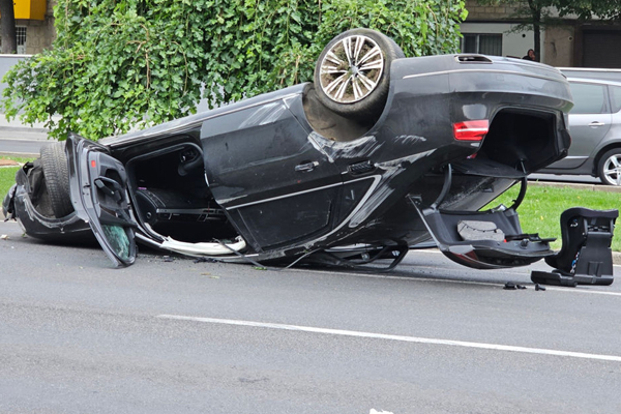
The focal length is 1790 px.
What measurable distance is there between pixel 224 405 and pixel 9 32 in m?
52.0

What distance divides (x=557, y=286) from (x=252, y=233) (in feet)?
8.57

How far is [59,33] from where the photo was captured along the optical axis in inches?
1023

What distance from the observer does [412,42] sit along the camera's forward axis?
896 inches

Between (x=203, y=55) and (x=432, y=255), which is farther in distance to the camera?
(x=203, y=55)

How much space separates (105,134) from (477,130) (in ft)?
39.2

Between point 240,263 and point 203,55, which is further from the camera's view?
point 203,55

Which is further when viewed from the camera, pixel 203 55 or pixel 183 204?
pixel 203 55

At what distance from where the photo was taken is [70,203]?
16.7 metres

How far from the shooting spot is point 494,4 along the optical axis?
52339 mm

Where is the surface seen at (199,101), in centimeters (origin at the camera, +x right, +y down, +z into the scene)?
(-153, -145, 2471)

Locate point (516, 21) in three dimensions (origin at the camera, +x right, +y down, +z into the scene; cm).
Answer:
(623, -560, 5412)

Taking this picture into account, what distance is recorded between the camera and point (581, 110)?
99.2 feet

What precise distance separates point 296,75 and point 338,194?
885 cm

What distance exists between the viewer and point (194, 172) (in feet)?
56.5

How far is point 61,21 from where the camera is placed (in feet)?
83.8

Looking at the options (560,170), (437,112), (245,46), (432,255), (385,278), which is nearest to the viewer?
(437,112)

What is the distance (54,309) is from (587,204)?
518 inches

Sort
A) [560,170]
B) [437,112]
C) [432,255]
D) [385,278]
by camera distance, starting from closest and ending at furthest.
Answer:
[437,112] < [385,278] < [432,255] < [560,170]

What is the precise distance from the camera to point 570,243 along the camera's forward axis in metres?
14.7

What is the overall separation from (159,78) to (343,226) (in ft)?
32.7

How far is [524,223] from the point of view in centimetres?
2136

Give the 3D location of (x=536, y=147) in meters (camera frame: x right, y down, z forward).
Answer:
(1.89, -0.50, 15.00)
